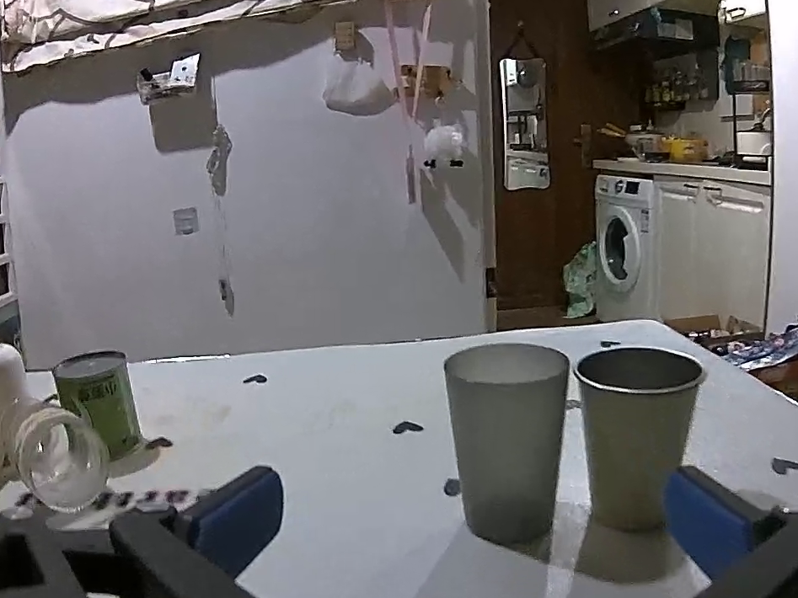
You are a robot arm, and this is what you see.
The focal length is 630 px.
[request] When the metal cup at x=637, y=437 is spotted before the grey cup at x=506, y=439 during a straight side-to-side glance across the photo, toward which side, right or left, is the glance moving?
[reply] left
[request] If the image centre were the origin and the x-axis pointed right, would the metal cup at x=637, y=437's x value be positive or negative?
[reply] positive
